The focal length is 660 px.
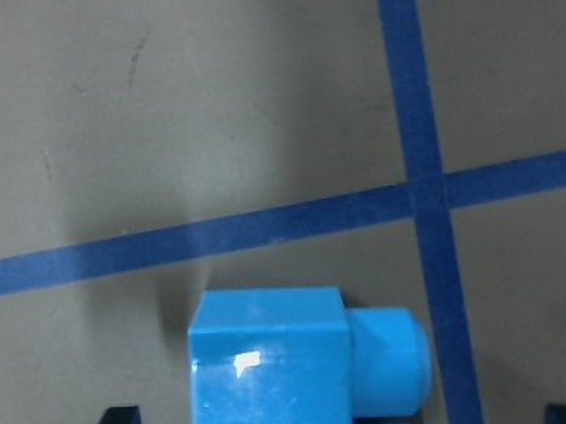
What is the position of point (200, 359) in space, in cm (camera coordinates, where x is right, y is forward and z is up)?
(-1.9, 15.3, -3.3)

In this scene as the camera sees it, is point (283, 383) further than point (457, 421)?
No

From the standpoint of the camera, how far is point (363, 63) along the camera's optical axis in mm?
175

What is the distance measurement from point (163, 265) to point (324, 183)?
0.05m

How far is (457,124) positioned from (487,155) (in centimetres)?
1.2

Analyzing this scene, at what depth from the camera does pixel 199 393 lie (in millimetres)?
155

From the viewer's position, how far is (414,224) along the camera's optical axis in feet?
0.60

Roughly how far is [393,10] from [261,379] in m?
0.10

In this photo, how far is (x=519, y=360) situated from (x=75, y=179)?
135 mm

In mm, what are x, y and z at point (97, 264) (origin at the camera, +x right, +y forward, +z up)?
(-52, 187, -14)

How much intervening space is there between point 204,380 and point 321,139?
0.07m

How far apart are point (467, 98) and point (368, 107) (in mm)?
27

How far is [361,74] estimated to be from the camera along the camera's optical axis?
175 mm

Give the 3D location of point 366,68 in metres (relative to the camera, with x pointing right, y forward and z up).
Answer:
(0.022, 0.175, 0.038)

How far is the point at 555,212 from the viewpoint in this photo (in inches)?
7.10

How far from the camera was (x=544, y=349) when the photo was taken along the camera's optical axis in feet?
0.62

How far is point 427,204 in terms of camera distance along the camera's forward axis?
0.593ft

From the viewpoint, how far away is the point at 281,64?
0.577 ft

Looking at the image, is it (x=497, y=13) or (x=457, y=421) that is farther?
(x=457, y=421)

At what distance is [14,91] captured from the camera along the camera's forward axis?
0.18m

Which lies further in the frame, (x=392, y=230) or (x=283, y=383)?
(x=392, y=230)
